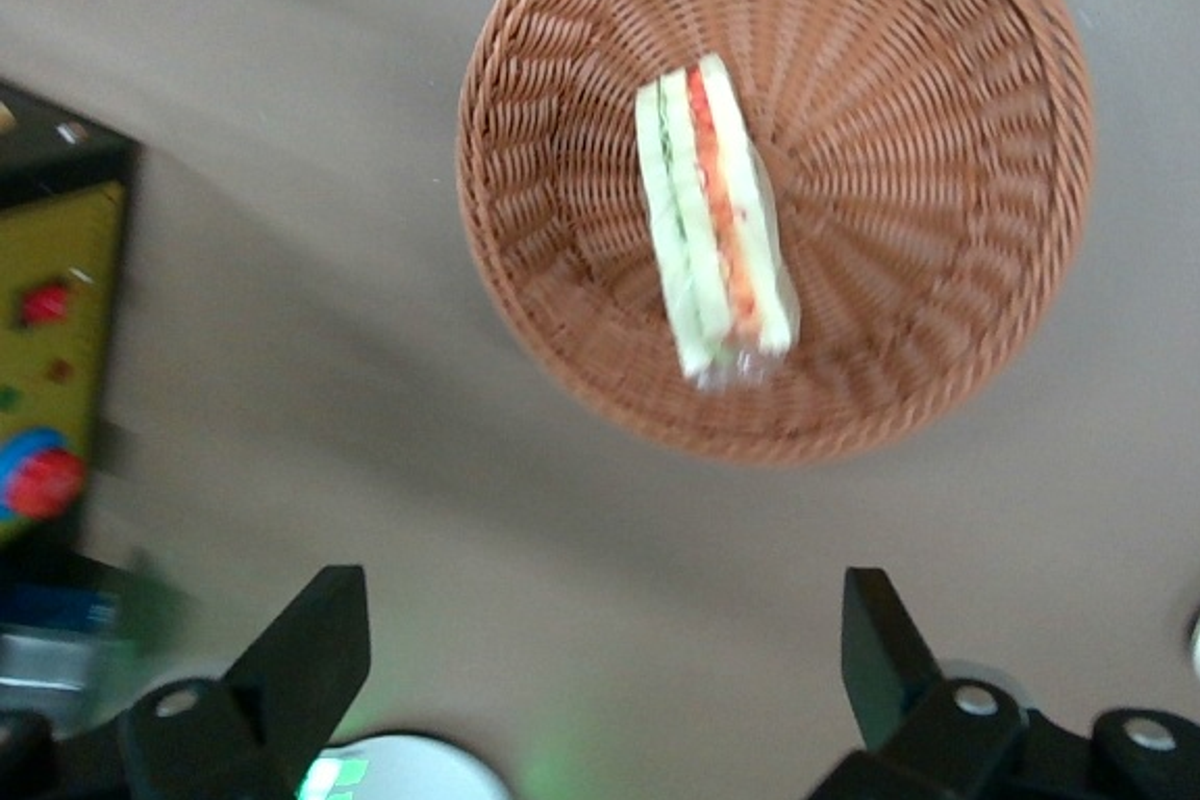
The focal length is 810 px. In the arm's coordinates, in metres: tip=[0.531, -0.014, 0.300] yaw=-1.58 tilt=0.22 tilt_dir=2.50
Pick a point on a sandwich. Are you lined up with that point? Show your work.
Sandwich: at (717, 223)
Where the gripper would land: (700, 290)
Offset right in the picture ≈ 0.006 m
Offset up in the picture ≈ 0.024 m
Picture right, in the arm's axes = (cos(yaw), sin(yaw)) = (cos(-1.58), sin(-1.58)) = (-0.009, -1.000)
Picture up, in the arm's axes = (-sin(yaw), cos(yaw)) = (1.000, -0.009)
Move = offset right × picture right + offset up × picture up = 0.006 × (-0.009, -1.000) + 0.024 × (1.000, -0.009) = (0.024, -0.006) m
New position = tip + move = (0.531, -0.014) + (0.024, -0.006) = (0.555, -0.020) m
Distance to move = √(0.024² + (-0.006)²) = 0.025 m
Lined up (within 0.02 m)? 0.025 ≥ 0.02, so no
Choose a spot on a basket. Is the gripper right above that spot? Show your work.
Basket: at (917, 82)
Where the gripper would land: (700, 290)
Offset right in the picture ≈ 0.096 m
Offset up in the picture ≈ 0.079 m
Picture right, in the arm's axes = (cos(yaw), sin(yaw)) = (cos(-1.58), sin(-1.58)) = (-0.009, -1.000)
Picture up, in the arm's axes = (-sin(yaw), cos(yaw)) = (1.000, -0.009)
Move = offset right × picture right + offset up × picture up = 0.096 × (-0.009, -1.000) + 0.079 × (1.000, -0.009) = (0.078, -0.097) m
New position = tip + move = (0.531, -0.014) + (0.078, -0.097) = (0.609, -0.111) m
Distance to move = √(0.078² + (-0.097)²) = 0.124 m
Lined up (within 0.02 m)? 0.124 ≥ 0.02, so no
